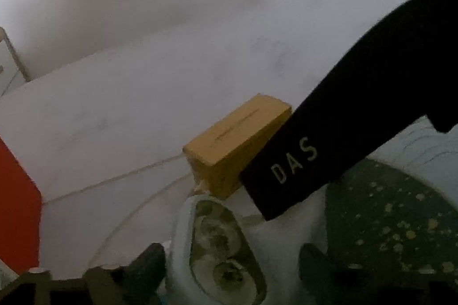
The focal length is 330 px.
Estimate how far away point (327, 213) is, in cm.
18.4
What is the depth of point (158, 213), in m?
0.211
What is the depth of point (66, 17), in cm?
92.8
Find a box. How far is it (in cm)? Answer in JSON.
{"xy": [217, 154], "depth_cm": 19.2}
